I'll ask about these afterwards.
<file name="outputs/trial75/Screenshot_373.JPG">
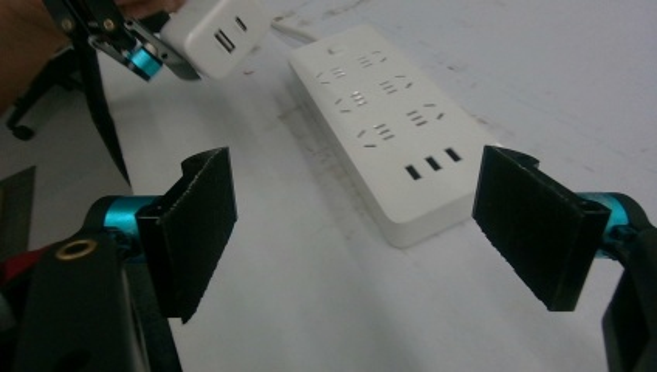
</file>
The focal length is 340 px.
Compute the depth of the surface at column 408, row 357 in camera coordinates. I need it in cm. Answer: In camera coordinates, the surface at column 408, row 357 has a depth of 17.2 cm.
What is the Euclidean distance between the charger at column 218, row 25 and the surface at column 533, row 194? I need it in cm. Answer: The 3D distance between the charger at column 218, row 25 and the surface at column 533, row 194 comes to 16.2 cm.
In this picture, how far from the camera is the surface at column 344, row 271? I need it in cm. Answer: Along the camera's viewing axis, the surface at column 344, row 271 is 20.7 cm out.
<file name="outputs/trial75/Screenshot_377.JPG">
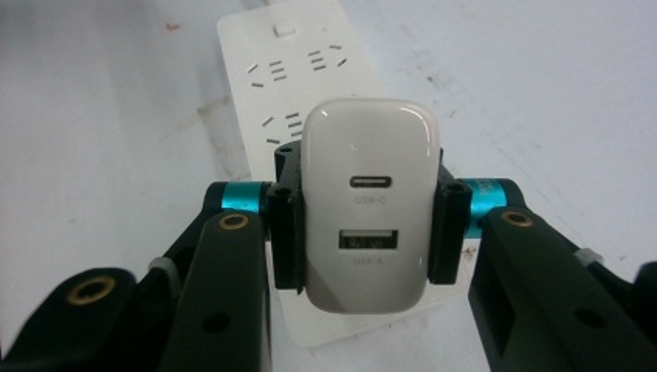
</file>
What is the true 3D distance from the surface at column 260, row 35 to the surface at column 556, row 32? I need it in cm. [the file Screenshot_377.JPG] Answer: The segment joining the surface at column 260, row 35 and the surface at column 556, row 32 has a length of 22.0 cm.
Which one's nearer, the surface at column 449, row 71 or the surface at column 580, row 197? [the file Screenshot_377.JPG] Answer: Depth-wise, of the surface at column 449, row 71 and the surface at column 580, row 197, the nearer is the surface at column 580, row 197.
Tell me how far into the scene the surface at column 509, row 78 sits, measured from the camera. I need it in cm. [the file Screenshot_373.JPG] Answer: The surface at column 509, row 78 lies at roughly 28.6 cm from the camera.
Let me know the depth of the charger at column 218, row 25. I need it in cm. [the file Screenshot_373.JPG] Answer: Seen from the camera, the charger at column 218, row 25 lies at a depth of 17.1 cm.
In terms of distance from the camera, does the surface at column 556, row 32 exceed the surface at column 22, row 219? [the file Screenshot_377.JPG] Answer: yes
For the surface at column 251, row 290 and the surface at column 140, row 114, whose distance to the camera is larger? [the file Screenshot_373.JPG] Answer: For the surface at column 251, row 290 versus the surface at column 140, row 114, the deeper object is the surface at column 140, row 114.
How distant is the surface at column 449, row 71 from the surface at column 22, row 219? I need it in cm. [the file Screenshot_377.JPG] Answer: From the surface at column 22, row 219 to the surface at column 449, row 71 it is 29.6 cm.
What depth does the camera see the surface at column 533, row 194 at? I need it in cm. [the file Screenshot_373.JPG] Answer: The distance between the lens and the surface at column 533, row 194 is 8.5 cm.
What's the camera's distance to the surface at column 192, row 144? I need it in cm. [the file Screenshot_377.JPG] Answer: The camera is separated from the surface at column 192, row 144 by 22.3 cm.
